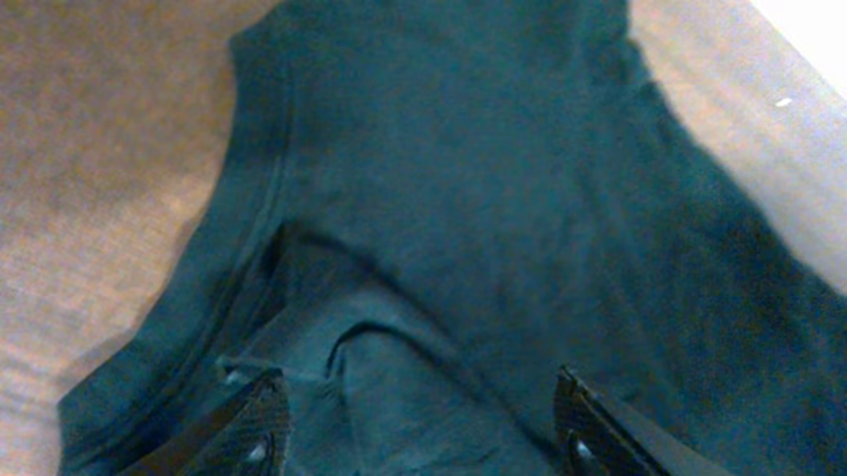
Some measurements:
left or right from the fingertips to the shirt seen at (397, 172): left
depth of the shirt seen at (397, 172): 19.1 cm
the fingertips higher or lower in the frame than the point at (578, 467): higher
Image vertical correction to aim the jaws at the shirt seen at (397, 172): up
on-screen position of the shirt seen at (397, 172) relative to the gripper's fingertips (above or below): above
